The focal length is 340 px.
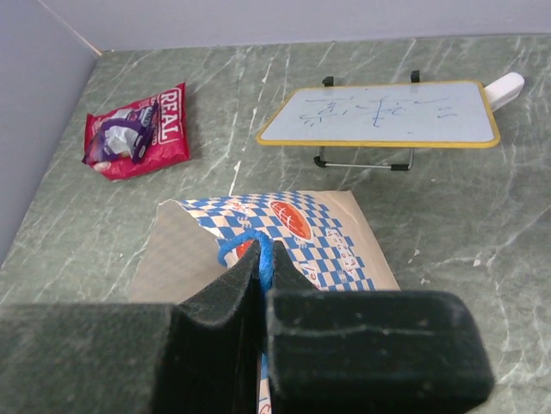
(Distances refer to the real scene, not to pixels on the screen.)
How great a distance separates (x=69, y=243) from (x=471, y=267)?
736 mm

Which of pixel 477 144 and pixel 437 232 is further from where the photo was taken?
pixel 437 232

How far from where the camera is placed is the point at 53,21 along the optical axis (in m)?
0.798

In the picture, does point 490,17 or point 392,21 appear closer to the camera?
point 490,17

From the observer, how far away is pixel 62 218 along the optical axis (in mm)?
723

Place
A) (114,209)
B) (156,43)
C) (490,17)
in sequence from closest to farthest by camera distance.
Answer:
(490,17), (114,209), (156,43)

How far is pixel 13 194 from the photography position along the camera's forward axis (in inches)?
29.98

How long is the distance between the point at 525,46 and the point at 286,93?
1.318 feet

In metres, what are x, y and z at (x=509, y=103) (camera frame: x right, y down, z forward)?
(0.350, -0.156, 0.516)

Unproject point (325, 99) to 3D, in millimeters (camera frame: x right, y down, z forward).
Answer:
(70, -170, 547)

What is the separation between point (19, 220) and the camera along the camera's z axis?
0.779 m

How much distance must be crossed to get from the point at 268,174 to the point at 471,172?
12.71 inches

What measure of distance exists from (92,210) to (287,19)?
0.551 meters

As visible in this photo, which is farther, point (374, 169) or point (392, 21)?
point (392, 21)

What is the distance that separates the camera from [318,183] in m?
0.567

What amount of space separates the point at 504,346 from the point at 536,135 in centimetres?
30.1

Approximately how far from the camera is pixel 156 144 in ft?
2.131

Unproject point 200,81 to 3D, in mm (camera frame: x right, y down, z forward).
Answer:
(-178, -267, 733)

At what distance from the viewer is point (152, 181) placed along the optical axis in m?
0.679

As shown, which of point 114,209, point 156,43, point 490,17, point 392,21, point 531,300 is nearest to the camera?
point 531,300

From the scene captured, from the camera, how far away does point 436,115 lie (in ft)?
1.446

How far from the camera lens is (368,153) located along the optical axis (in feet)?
1.830

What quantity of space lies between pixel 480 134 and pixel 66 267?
2.460 feet
